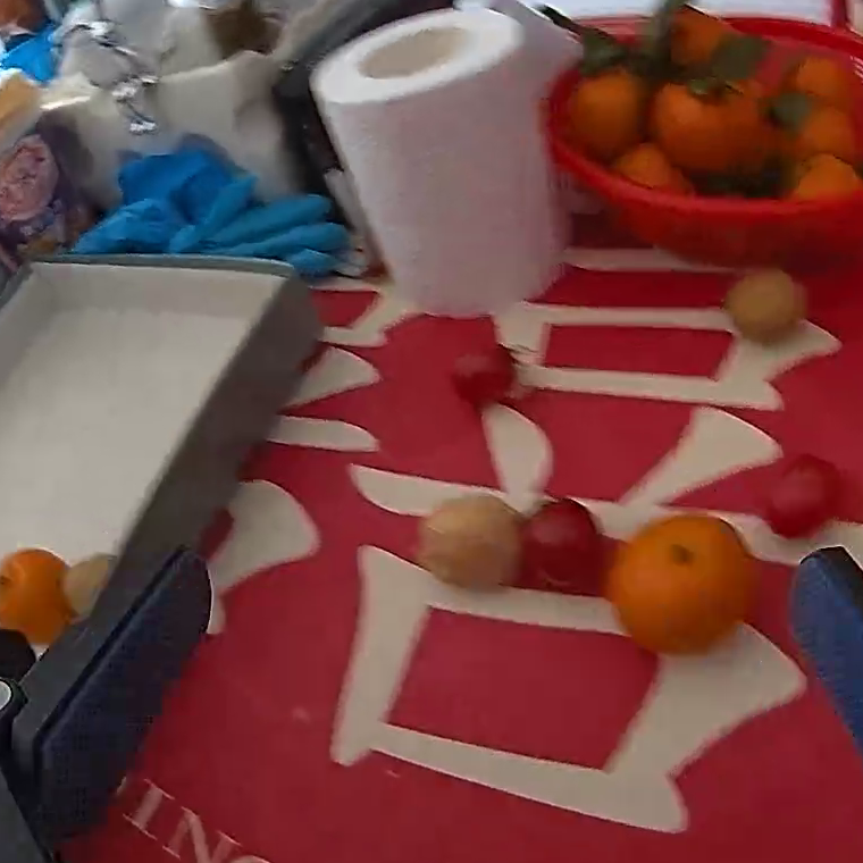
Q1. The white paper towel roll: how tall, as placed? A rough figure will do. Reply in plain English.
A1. It's 4 inches tall.

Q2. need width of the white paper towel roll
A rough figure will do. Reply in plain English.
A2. My estimate is 3 inches.

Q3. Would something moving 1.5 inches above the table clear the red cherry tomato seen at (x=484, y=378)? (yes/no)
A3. Yes.

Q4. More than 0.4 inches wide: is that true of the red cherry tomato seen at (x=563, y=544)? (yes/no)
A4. Yes.

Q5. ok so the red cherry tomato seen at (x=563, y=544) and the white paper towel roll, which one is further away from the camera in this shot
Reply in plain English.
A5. I think the white paper towel roll.

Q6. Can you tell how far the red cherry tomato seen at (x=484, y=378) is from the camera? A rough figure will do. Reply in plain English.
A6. Estimated at 9 inches.

